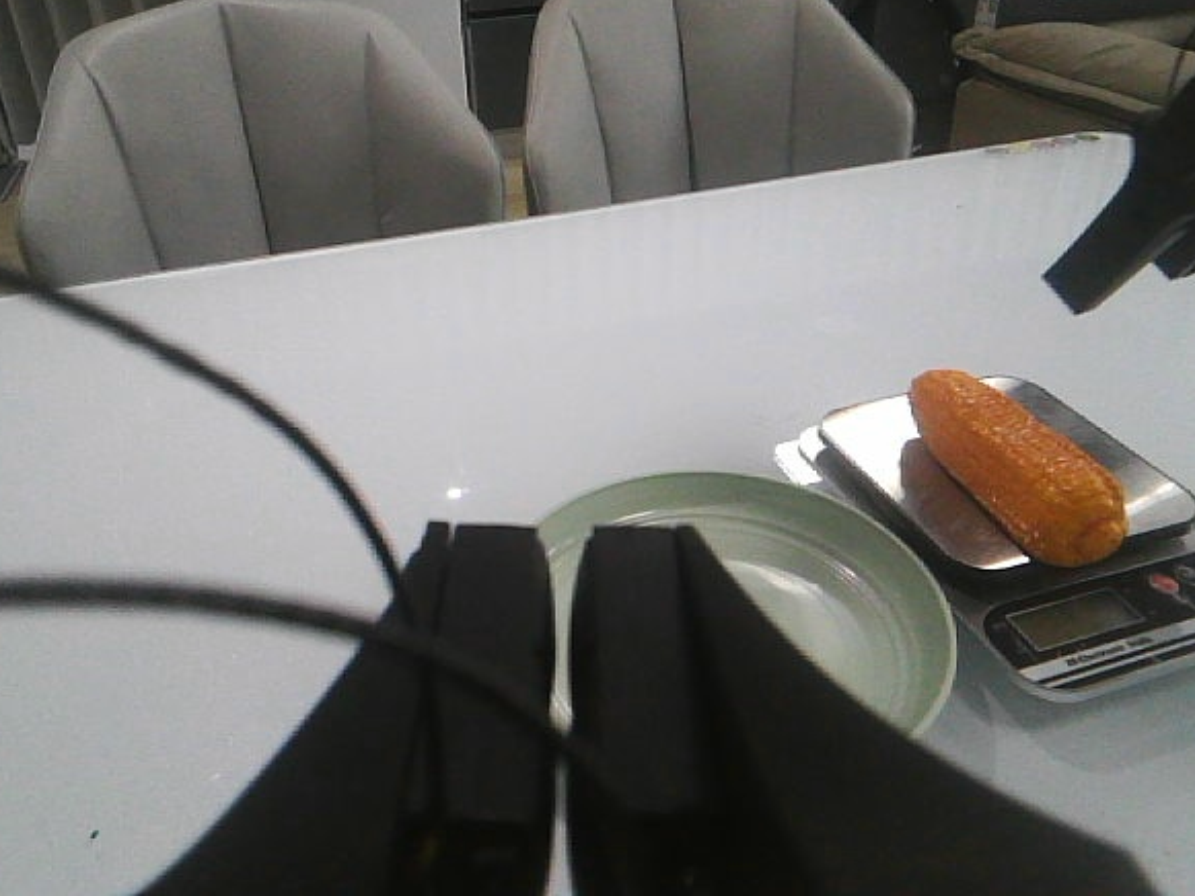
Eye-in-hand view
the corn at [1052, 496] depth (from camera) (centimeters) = 43.1
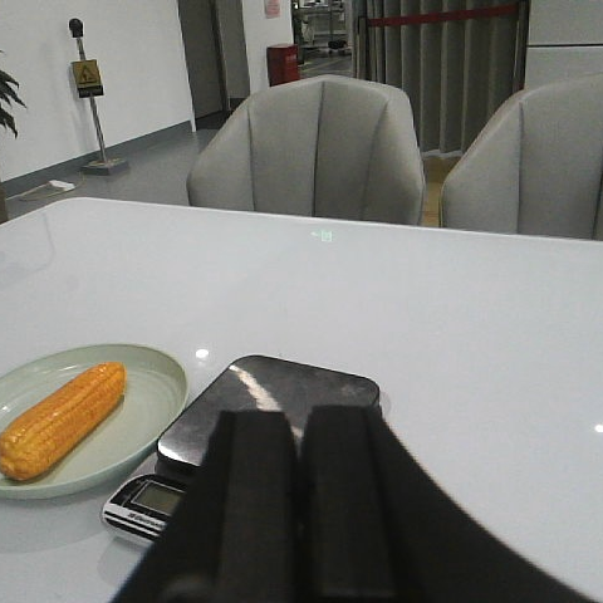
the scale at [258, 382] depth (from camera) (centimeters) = 51.8
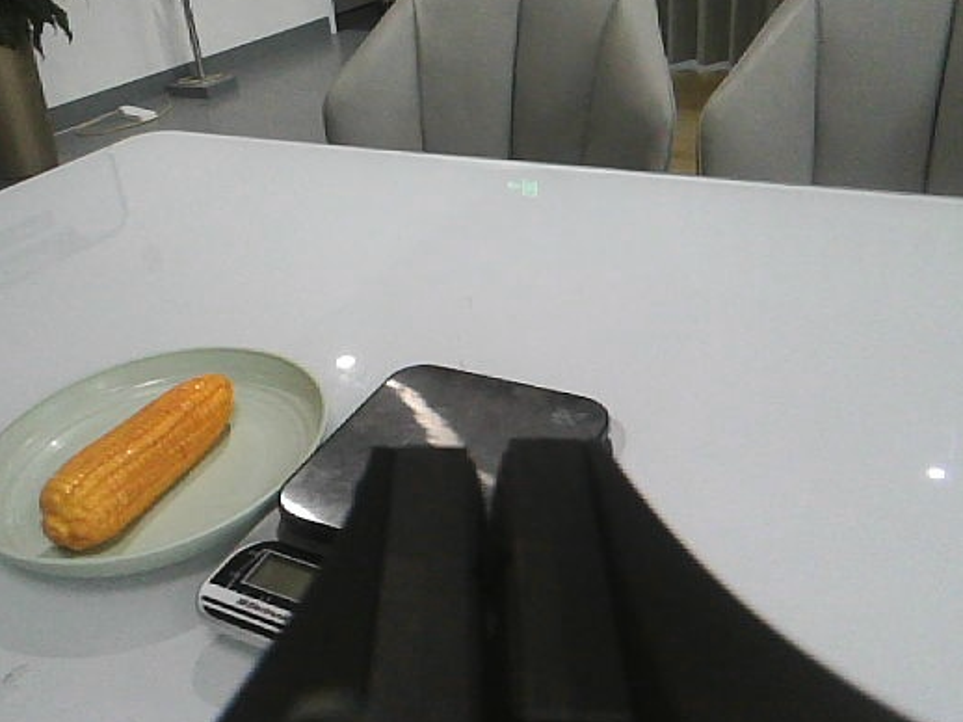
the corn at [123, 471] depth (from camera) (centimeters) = 48.2
